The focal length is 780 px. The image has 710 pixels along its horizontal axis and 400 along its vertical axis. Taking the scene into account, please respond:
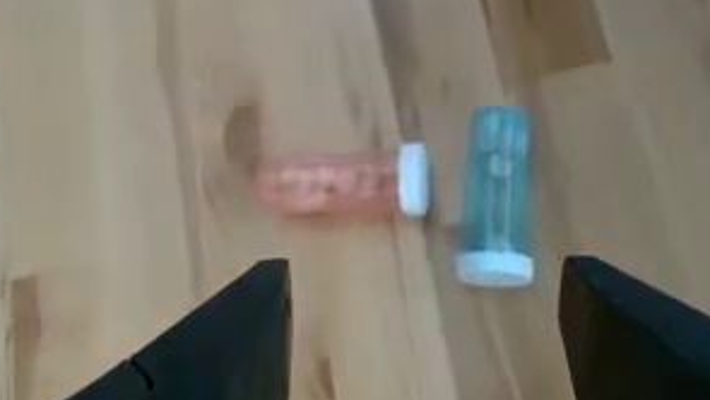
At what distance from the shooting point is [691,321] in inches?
3.33

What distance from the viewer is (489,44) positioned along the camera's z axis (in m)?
0.314

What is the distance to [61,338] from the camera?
322mm

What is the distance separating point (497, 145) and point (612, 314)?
203mm

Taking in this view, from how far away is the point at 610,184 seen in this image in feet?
0.947

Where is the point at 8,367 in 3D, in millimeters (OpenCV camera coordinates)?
(-142, 68, 324)

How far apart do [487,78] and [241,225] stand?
0.378ft

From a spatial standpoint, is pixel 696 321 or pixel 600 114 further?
pixel 600 114

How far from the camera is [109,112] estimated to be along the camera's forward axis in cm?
34.6

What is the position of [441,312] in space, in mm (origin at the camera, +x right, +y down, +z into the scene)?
(32, 41, 291)

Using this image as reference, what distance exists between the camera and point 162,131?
1.106ft

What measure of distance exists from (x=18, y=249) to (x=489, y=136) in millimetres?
206

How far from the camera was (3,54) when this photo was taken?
36.8cm

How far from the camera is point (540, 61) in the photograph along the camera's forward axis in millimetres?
307

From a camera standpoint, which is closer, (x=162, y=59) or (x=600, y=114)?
(x=600, y=114)

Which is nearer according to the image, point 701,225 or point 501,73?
point 701,225

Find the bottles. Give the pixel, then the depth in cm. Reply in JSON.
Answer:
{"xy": [494, 193], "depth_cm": 28.2}

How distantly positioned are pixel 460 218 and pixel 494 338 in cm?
4.6
